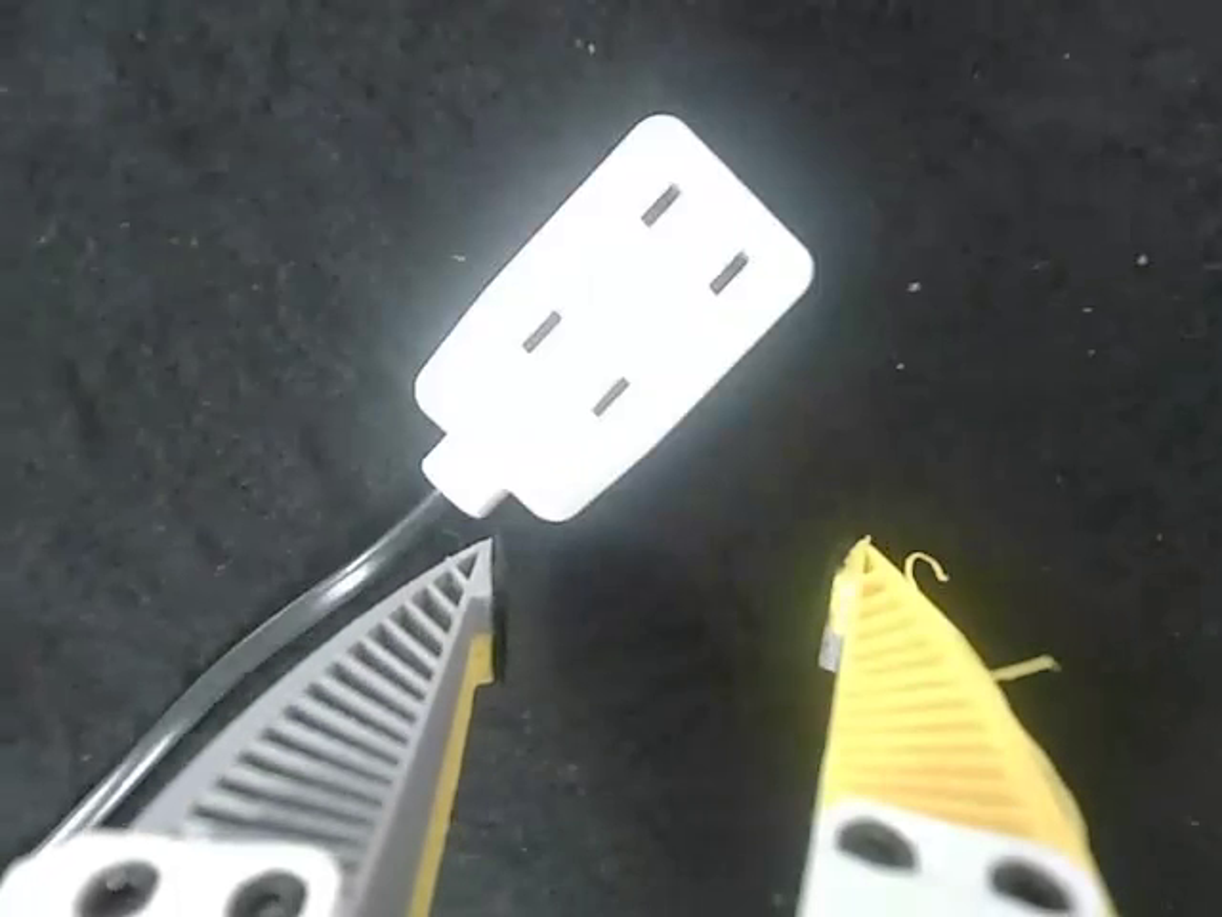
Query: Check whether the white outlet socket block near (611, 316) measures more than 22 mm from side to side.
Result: yes
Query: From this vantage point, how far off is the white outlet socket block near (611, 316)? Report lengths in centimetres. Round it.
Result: 12 cm
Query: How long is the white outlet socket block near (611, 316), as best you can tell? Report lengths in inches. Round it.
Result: 2 in
